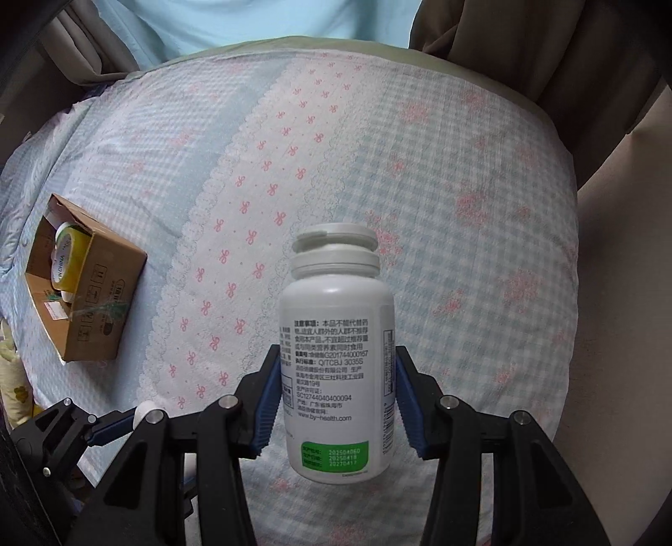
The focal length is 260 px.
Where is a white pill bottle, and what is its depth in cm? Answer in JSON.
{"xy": [336, 360], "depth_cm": 8.2}
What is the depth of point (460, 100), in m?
0.28
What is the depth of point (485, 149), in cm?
26.5
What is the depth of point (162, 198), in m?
0.29
